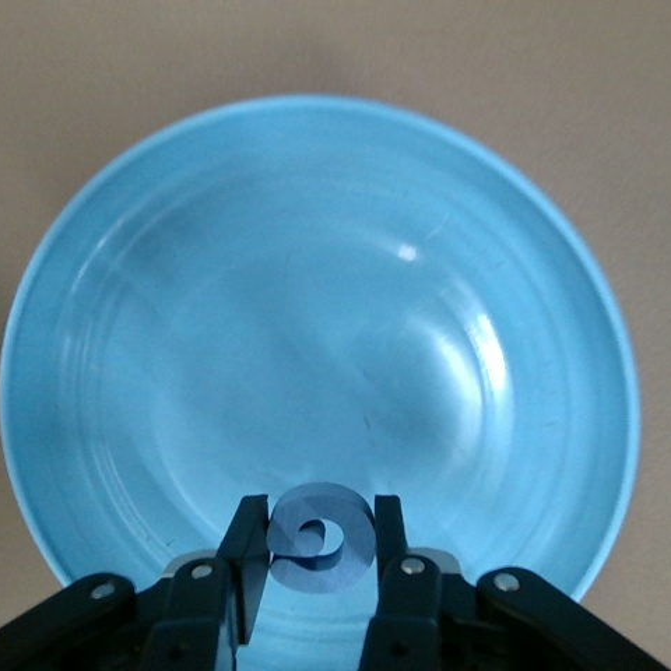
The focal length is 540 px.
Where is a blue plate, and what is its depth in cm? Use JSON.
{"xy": [301, 290], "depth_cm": 17.8}
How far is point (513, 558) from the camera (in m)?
0.176
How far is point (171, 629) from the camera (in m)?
0.094
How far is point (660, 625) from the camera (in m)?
0.186
